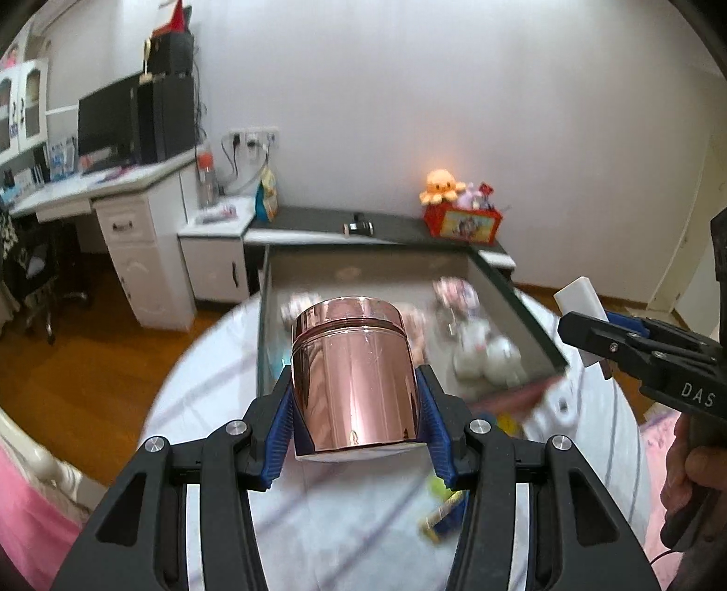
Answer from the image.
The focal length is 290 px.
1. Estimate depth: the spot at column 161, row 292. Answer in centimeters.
The depth is 99.8 cm.
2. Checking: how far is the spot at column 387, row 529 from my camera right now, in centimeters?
It's 15.6 cm away.
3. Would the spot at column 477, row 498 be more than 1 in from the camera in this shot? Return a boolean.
True
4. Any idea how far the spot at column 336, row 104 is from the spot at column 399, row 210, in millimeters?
Somewhere around 611 mm.
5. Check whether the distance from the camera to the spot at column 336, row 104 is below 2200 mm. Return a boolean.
True
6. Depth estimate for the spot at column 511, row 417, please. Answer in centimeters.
Maybe 23.8 cm.
